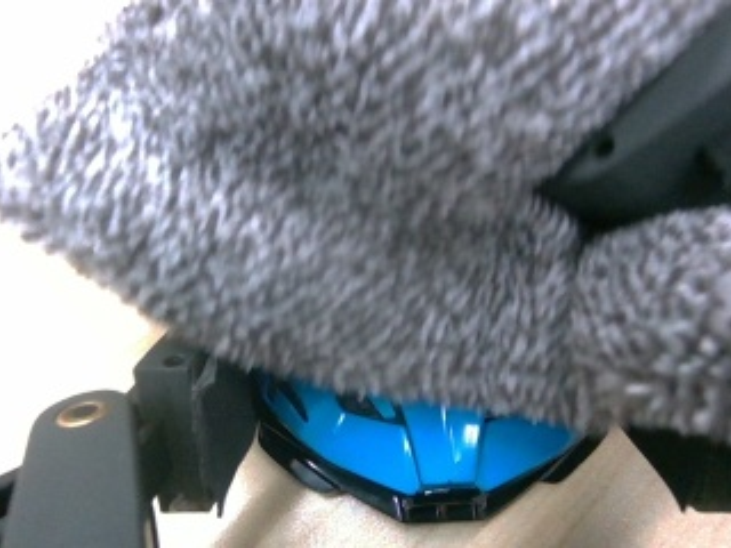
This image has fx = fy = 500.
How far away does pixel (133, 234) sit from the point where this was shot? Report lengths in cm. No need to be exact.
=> 6 centimetres
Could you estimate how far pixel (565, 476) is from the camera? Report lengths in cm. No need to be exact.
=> 9 centimetres
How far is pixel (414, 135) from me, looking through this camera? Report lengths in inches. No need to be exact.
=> 2 inches
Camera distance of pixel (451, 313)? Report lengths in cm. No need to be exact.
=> 7 centimetres
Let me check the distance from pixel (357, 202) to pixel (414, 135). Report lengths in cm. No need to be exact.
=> 1 centimetre
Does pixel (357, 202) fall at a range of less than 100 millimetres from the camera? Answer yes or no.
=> yes
